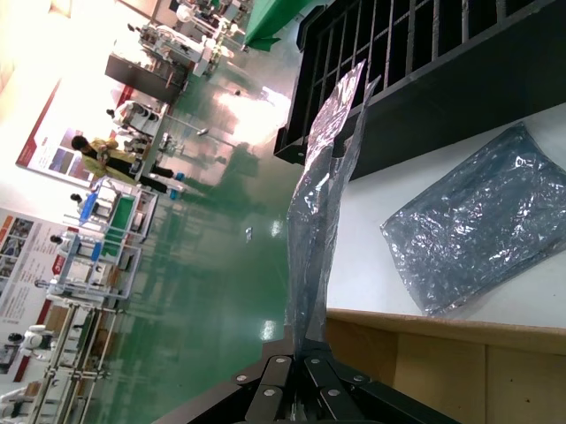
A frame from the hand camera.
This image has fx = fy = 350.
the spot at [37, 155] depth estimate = 6276 mm
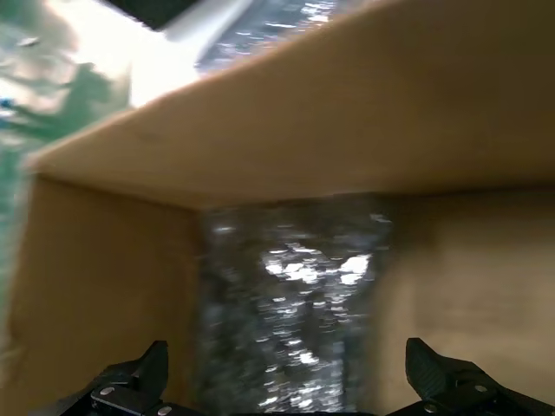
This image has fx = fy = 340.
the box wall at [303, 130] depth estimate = 128 mm
